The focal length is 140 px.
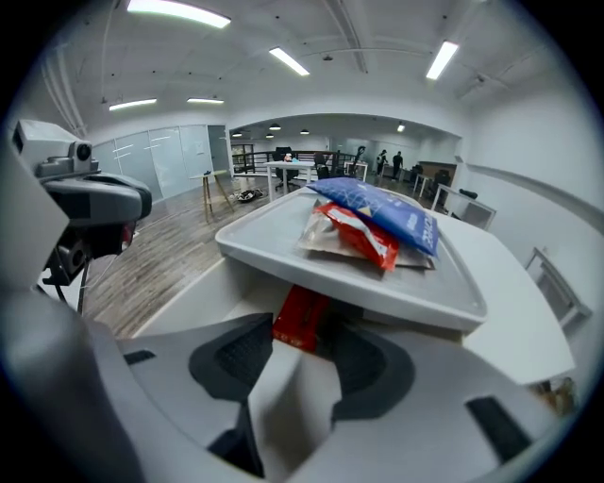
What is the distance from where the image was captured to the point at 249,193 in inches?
110.48

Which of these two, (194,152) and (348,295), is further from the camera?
(194,152)

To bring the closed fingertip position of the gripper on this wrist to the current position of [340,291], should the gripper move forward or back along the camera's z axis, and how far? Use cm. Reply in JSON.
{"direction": "back", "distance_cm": 3.9}

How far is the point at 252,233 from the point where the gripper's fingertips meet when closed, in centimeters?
7.0

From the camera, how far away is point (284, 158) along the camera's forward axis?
7.499ft

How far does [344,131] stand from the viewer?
14.203 ft

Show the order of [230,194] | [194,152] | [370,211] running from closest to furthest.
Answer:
[370,211] → [230,194] → [194,152]

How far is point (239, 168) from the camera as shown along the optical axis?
4.99 metres

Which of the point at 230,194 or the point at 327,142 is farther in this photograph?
the point at 327,142

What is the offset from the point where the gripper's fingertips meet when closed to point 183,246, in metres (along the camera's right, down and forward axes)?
(-1.484, -0.016, 1.356)

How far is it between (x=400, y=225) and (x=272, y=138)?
6.28 metres

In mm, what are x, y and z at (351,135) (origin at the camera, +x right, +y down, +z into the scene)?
(1770, -4009, 4372)

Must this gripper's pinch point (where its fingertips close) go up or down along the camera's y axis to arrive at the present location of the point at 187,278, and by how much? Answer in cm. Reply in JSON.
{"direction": "down", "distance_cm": 26.9}

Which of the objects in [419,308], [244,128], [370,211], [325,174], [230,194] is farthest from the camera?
[244,128]

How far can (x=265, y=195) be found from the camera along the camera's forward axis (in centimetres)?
303.2

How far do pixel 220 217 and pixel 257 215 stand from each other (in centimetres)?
242.5

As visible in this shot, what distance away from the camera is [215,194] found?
3.16 m

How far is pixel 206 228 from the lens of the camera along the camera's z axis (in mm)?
1818

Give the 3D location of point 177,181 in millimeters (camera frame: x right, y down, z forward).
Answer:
(-4037, -1998, 3476)

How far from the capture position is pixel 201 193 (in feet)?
11.17

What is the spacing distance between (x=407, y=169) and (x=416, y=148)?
2.898 ft

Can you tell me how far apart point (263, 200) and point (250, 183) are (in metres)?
1.80

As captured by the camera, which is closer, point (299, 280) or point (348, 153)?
point (299, 280)

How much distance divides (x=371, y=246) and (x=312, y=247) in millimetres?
34

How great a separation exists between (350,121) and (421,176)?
10.481ft

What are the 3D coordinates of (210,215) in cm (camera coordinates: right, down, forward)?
(-161.0, -49.0, 219.8)

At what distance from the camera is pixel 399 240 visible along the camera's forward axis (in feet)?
0.29
